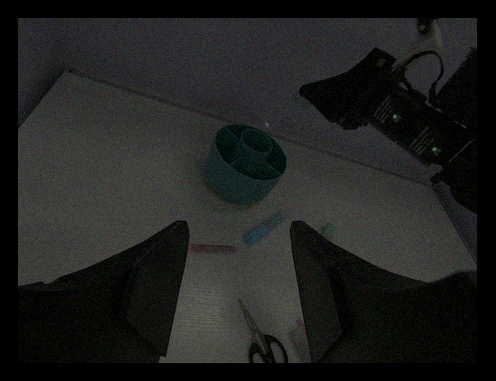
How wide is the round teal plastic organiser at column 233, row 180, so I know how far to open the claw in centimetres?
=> 13.8 cm
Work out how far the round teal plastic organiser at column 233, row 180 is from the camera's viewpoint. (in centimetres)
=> 49.5 cm
